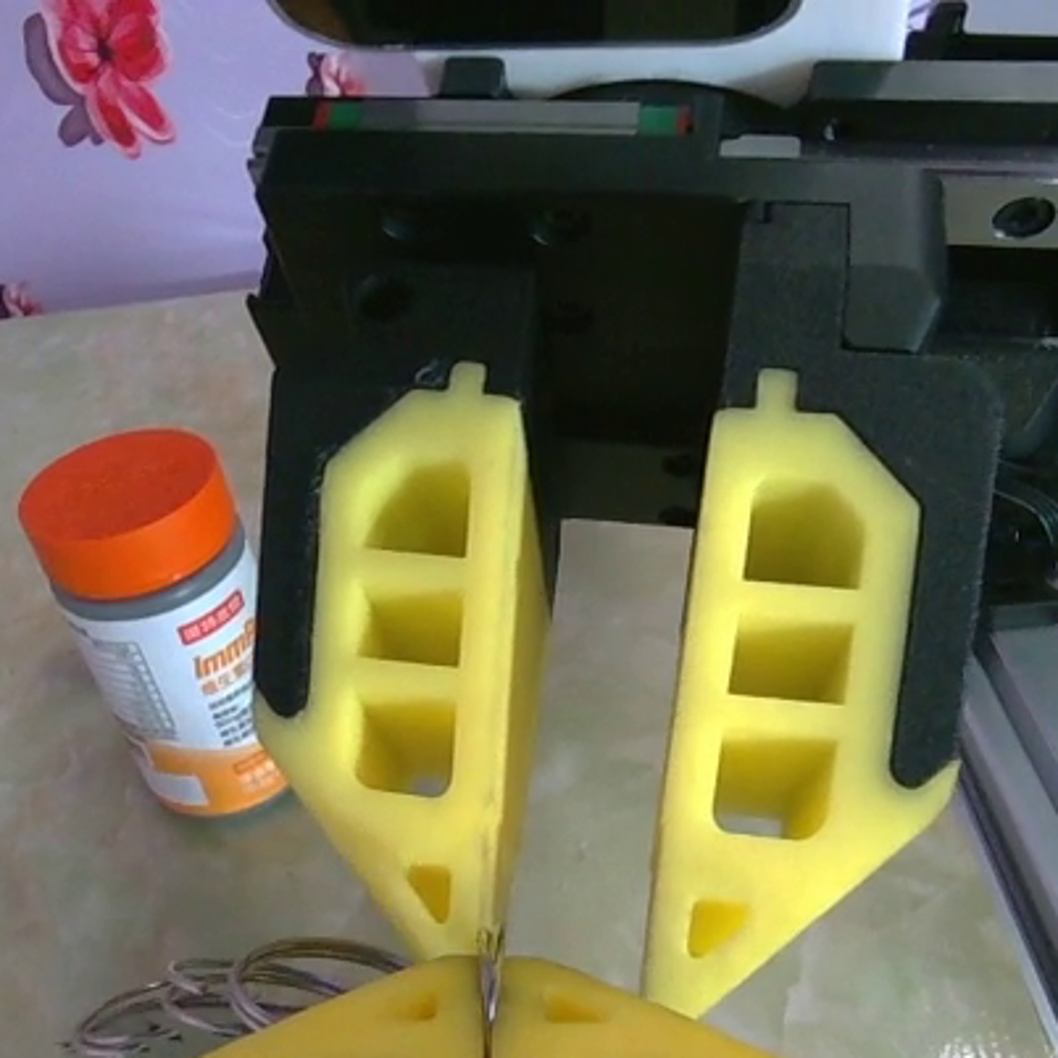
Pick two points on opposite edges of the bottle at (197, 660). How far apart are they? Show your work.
True span ≈ 11.4 cm
Opposite edges: (96, 441), (264, 804)
Span in pixels = √((264 − 96)² + (804 − 441)²) = 400 px
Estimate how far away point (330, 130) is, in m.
0.116
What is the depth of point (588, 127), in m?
0.110
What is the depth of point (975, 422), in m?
0.097
